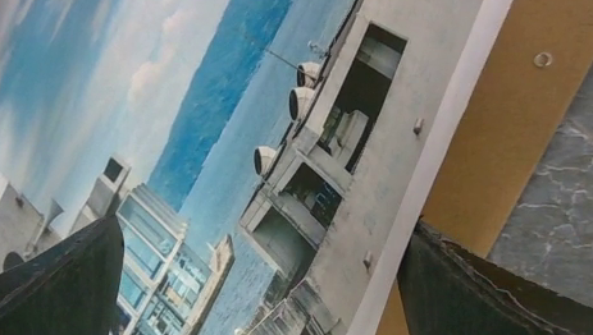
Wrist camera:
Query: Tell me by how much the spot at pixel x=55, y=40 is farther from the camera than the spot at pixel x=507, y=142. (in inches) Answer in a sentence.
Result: Relative to the camera, the spot at pixel x=55, y=40 is deeper than the spot at pixel x=507, y=142 by 4.0 in.
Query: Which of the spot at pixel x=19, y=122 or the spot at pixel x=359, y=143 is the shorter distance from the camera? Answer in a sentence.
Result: Between the spot at pixel x=19, y=122 and the spot at pixel x=359, y=143, the one closer to the camera is the spot at pixel x=359, y=143.
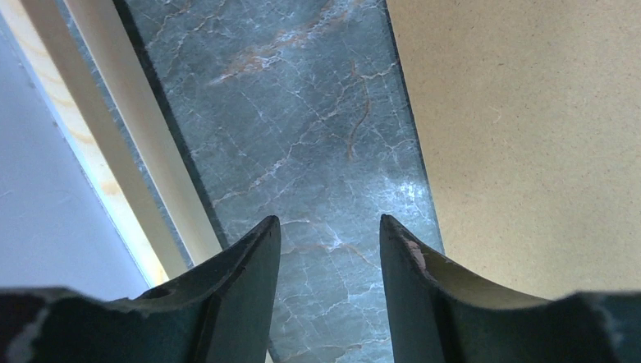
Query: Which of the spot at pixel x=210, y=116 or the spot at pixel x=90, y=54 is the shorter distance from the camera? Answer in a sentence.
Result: Between the spot at pixel x=210, y=116 and the spot at pixel x=90, y=54, the one closer to the camera is the spot at pixel x=90, y=54.
